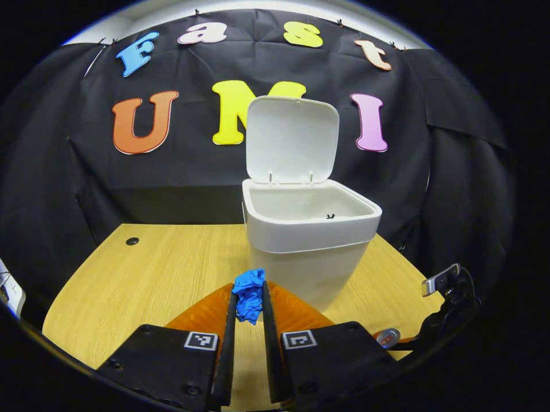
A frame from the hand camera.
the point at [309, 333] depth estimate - 2.6 in
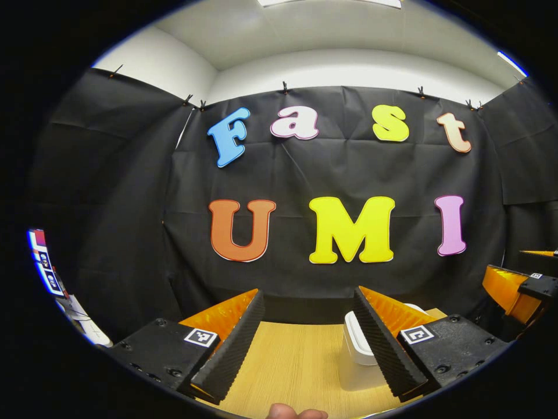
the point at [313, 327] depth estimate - 24.7 in
